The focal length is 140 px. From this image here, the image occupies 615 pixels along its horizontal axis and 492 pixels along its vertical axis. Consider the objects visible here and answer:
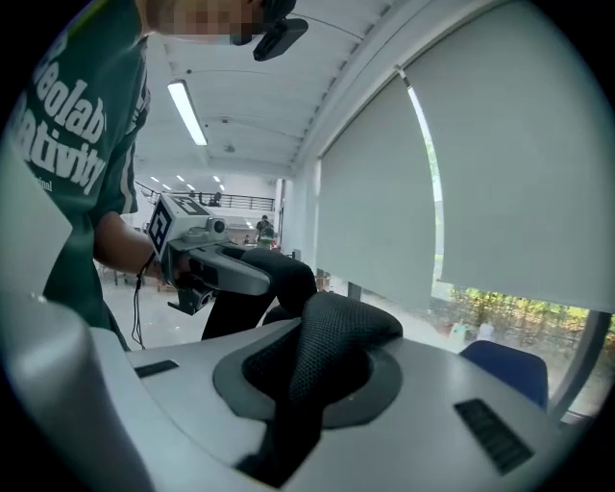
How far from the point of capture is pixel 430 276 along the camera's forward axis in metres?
0.719

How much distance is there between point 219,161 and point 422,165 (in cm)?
392.8

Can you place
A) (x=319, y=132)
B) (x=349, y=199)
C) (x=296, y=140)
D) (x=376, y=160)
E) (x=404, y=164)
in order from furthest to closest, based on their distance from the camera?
(x=296, y=140) → (x=319, y=132) → (x=349, y=199) → (x=376, y=160) → (x=404, y=164)

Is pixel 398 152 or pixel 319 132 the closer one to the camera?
pixel 398 152

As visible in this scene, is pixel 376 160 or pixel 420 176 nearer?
pixel 420 176

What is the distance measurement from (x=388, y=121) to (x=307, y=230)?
1933mm

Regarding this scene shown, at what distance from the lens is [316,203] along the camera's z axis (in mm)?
2574

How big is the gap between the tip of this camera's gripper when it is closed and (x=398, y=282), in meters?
1.049

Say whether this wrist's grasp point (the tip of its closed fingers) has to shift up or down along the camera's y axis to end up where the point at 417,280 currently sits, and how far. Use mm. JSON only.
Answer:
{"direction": "down", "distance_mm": 151}

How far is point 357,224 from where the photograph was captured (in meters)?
1.458

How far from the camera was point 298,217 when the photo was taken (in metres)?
2.854

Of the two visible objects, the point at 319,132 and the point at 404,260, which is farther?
the point at 319,132

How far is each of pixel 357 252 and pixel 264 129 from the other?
2574mm

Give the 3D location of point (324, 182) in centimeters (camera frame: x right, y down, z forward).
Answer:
(22.2, -113.5, 236.1)

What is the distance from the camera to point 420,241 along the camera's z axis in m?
0.805

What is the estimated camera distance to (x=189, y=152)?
232.5 cm

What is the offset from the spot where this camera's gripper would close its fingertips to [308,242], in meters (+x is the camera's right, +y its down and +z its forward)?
(-0.036, -0.147, 2.436)

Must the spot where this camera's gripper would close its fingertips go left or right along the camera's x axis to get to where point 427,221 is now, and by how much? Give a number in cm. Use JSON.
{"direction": "right", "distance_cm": 73.8}

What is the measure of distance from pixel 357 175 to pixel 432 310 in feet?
4.801

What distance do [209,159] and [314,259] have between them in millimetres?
3324

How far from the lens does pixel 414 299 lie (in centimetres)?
78.5

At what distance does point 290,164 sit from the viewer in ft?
10.793

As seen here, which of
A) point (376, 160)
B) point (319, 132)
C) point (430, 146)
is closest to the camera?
point (430, 146)

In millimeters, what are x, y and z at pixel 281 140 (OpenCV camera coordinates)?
(-588, -2081, 2408)

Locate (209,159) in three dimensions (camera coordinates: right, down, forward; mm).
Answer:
(-2359, -2031, 2633)

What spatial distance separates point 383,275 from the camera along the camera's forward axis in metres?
1.066

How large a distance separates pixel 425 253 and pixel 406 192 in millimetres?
464
